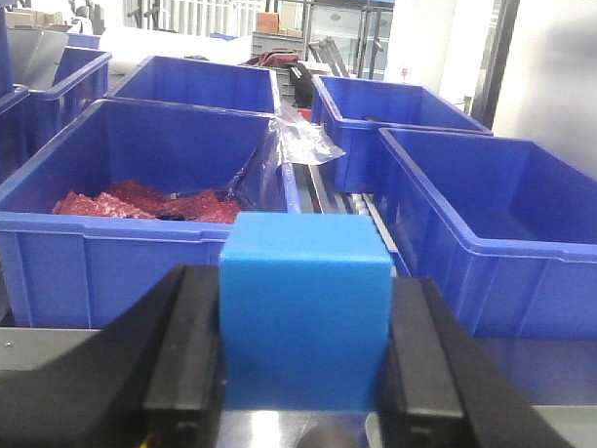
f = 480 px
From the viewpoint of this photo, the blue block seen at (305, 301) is 9.3 cm away.
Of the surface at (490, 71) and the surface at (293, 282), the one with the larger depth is the surface at (490, 71).
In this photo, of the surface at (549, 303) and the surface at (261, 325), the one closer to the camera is the surface at (261, 325).
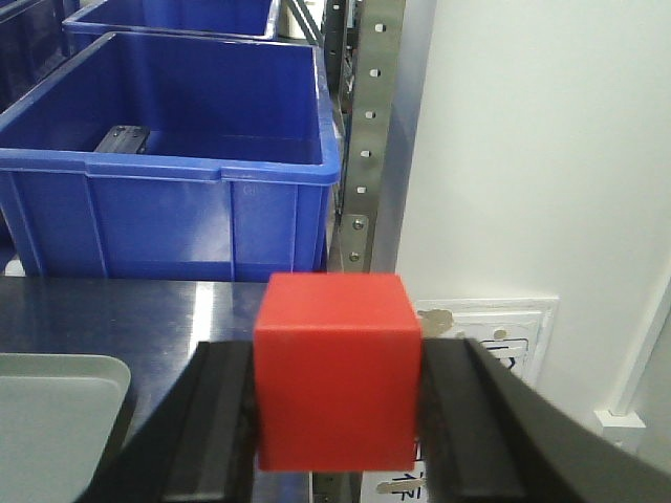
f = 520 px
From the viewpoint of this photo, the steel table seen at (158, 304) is 51.6 cm away.
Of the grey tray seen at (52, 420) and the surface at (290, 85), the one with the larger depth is the surface at (290, 85).
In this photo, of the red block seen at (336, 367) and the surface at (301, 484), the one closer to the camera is the red block seen at (336, 367).
